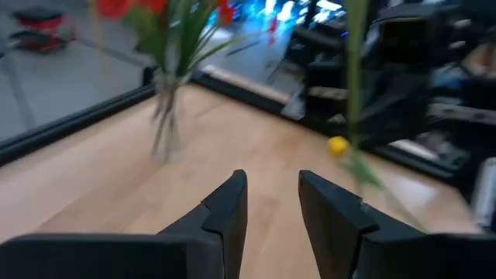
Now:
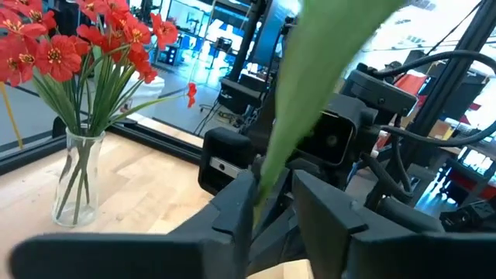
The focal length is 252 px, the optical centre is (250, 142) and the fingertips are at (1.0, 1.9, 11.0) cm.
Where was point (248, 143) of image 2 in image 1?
[342, 67]
